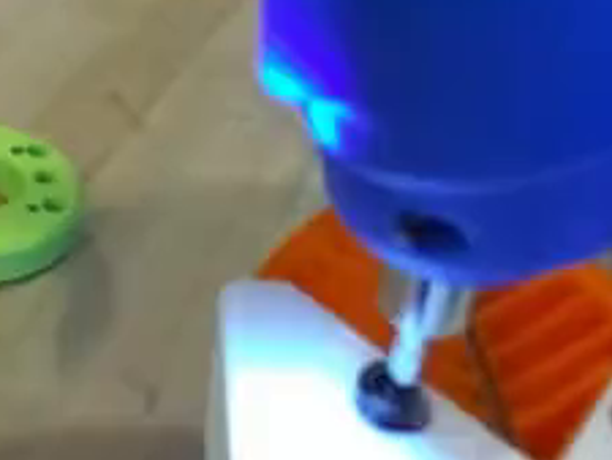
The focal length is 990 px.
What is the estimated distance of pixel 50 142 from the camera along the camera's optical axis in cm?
46.1

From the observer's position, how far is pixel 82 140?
0.469 metres

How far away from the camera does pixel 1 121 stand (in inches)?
18.30

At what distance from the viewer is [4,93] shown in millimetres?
484

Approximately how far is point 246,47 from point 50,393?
0.943ft

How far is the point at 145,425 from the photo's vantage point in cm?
34.8

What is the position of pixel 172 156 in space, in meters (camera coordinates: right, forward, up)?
(-0.065, 0.477, 0.036)

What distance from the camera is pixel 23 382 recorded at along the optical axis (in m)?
0.349

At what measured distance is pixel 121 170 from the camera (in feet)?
1.500

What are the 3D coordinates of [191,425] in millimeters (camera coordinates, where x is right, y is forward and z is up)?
(-41, 354, -69)

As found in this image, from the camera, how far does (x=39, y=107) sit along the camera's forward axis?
0.480 metres

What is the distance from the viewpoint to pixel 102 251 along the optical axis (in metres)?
0.411

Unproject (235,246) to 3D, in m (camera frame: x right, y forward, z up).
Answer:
(-0.031, 0.436, -0.007)
